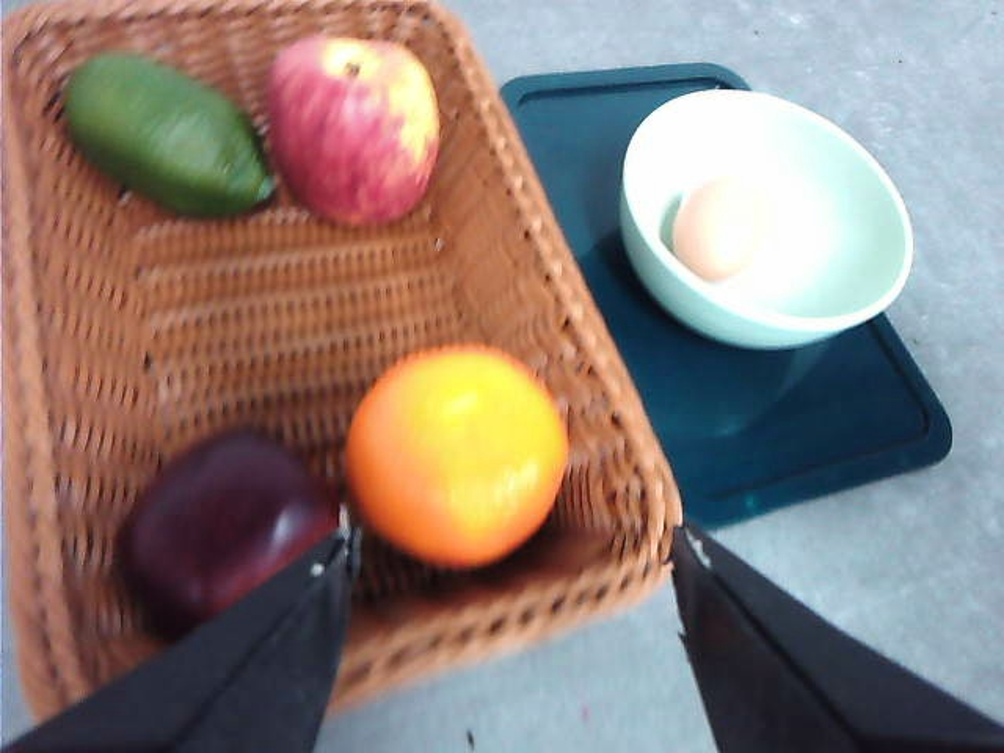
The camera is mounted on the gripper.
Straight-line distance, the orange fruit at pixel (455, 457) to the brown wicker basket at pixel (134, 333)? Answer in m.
0.149 m.
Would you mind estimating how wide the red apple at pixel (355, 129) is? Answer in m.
0.067 m.
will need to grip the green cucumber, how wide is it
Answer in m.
0.050 m.
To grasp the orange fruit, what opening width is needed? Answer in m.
0.074 m.
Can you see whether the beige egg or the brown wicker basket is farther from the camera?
The beige egg.
